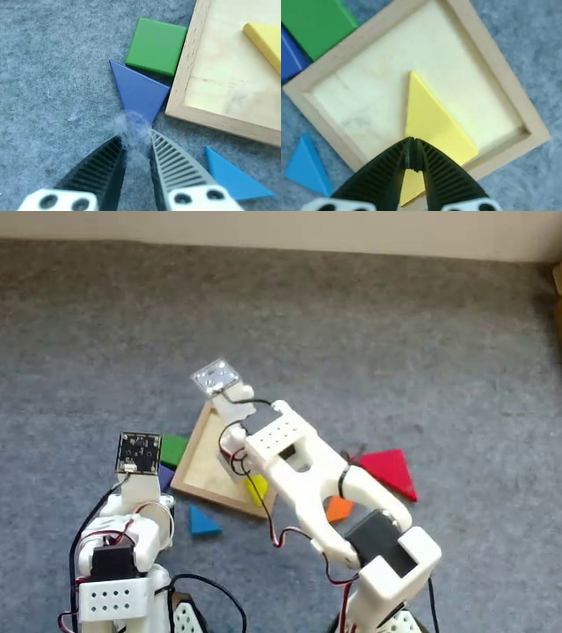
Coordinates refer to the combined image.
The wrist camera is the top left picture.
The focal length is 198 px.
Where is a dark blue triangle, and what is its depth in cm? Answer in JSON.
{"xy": [140, 90], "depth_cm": 13.1}
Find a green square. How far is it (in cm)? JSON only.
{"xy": [156, 45], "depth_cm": 13.3}
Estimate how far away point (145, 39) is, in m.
0.134
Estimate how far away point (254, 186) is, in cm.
11.5
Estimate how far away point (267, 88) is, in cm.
12.7
